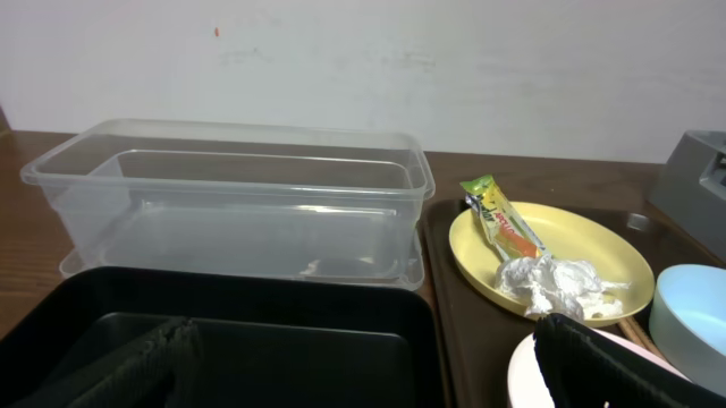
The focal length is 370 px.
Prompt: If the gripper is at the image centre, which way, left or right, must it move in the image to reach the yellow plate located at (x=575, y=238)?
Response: Right.

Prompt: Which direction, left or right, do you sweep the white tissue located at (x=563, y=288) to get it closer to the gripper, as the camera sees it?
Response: Left.

